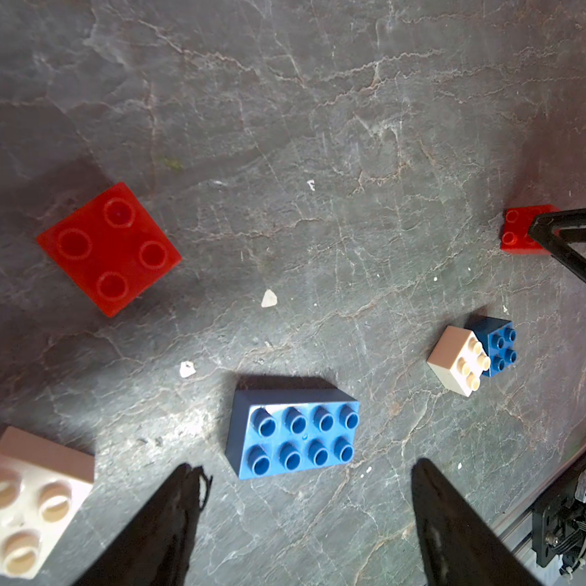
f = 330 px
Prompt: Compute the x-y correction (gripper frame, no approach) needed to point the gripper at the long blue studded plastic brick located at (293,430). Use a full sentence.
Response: The sideways and vertical offset from the gripper's axis to the long blue studded plastic brick located at (293,430) is 5 mm left and 35 mm down.

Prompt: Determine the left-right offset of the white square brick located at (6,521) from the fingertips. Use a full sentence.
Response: The side offset from the fingertips to the white square brick located at (6,521) works out to 93 mm left.

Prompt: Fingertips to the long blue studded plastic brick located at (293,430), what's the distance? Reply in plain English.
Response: Straight-line range from the fingertips to the long blue studded plastic brick located at (293,430): 59 mm.

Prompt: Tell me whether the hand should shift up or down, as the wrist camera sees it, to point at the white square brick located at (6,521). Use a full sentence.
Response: From the wrist cam's viewpoint, getting the tool on the white square brick located at (6,521) means going down.

